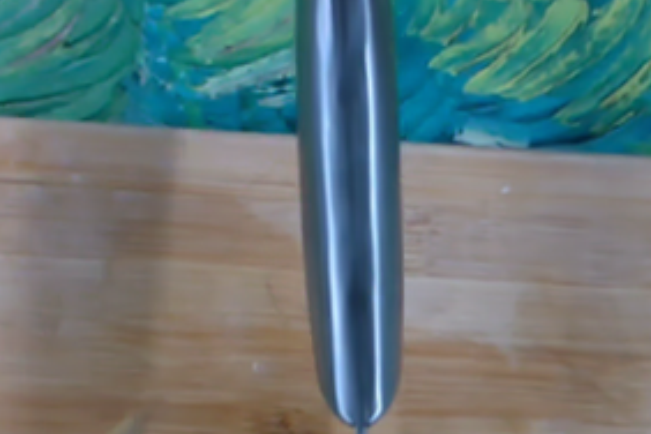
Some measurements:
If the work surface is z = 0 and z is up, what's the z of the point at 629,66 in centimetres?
0.0 cm
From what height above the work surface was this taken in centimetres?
32.1 cm
